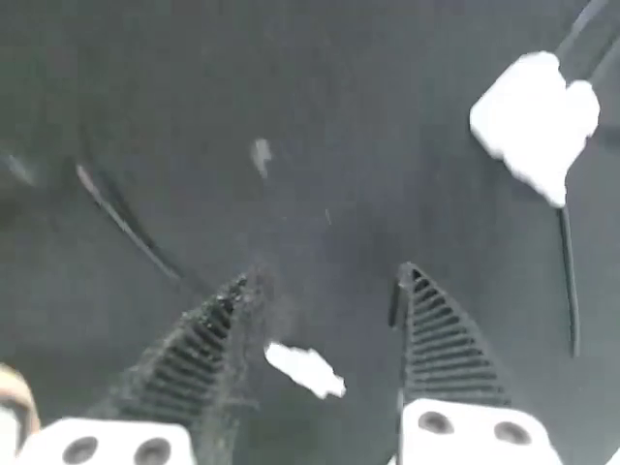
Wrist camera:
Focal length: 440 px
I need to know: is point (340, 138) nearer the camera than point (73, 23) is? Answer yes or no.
No
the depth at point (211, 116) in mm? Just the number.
203
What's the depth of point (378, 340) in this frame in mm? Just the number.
261
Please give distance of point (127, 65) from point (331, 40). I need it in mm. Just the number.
94
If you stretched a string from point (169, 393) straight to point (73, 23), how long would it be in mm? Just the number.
162
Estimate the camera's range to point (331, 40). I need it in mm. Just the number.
211
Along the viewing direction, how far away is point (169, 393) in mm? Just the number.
85
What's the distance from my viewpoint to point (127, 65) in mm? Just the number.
188
